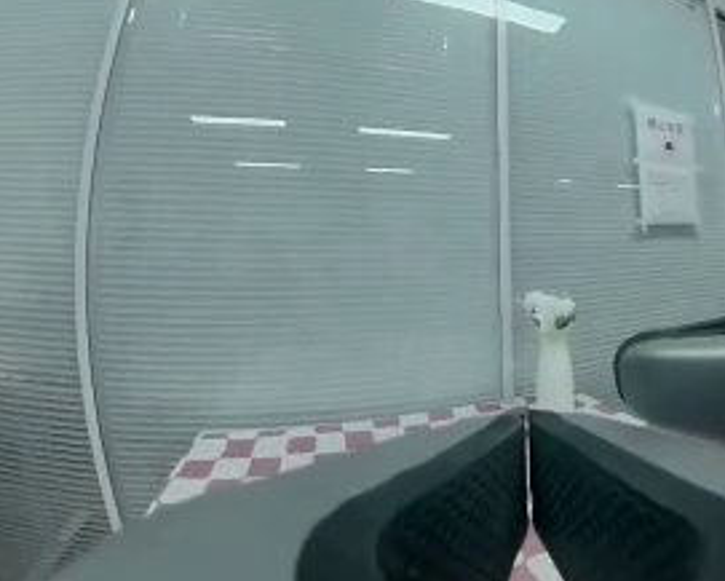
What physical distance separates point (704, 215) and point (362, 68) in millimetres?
1331

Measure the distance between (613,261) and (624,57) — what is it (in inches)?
29.50

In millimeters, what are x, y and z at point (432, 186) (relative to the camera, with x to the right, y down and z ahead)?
(176, -275, 1046)

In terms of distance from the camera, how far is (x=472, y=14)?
1003mm

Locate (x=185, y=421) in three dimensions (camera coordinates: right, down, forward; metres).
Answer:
(-0.445, 0.328, 1.054)

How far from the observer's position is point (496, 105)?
1032 mm

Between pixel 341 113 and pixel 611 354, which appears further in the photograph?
pixel 611 354

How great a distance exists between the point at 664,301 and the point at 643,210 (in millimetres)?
338

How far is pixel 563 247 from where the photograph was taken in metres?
1.08

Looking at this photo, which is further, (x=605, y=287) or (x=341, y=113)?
(x=605, y=287)

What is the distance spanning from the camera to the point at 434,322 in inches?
42.39

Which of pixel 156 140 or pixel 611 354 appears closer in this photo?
pixel 156 140

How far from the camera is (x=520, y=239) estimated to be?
1.07 metres

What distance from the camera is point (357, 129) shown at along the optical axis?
1022 millimetres

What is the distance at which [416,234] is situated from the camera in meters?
1.06

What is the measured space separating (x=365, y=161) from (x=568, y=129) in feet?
2.08

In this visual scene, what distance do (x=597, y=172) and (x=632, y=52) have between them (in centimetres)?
52.4

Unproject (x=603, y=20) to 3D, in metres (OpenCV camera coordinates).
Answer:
(0.785, -0.942, 1.017)

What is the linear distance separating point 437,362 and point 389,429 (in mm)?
219

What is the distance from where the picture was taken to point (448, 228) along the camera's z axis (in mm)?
1059

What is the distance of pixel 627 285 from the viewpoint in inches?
43.69
